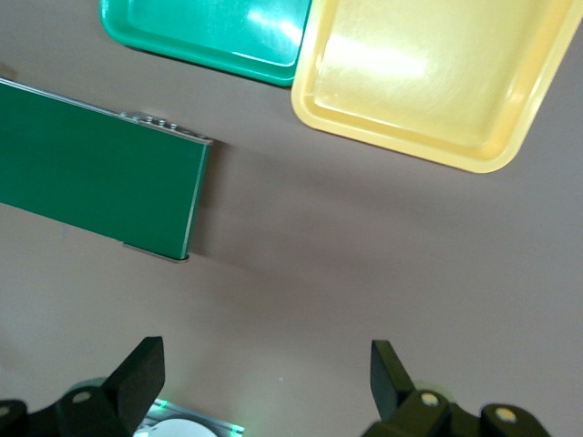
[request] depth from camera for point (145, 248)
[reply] ~442 mm.
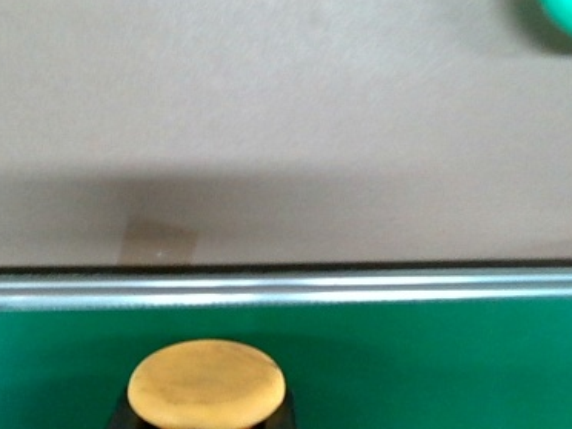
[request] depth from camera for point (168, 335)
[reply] ~176 mm.
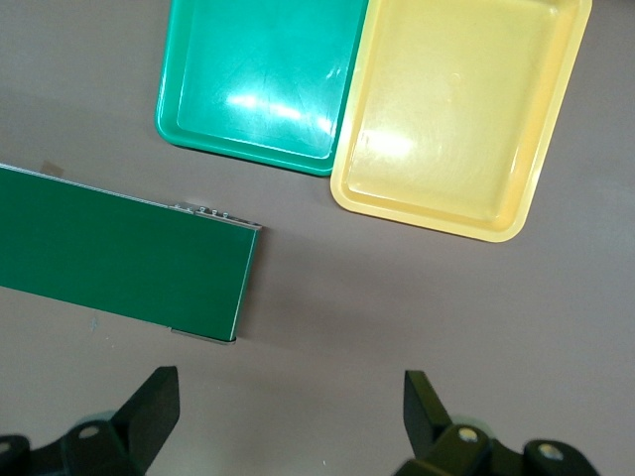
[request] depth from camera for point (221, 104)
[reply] ~510 mm.
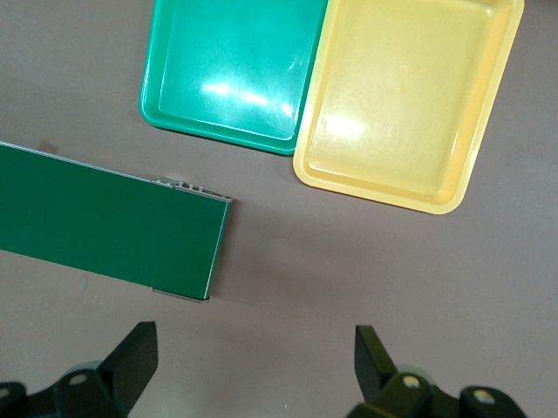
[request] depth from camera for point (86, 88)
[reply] ~513 mm.
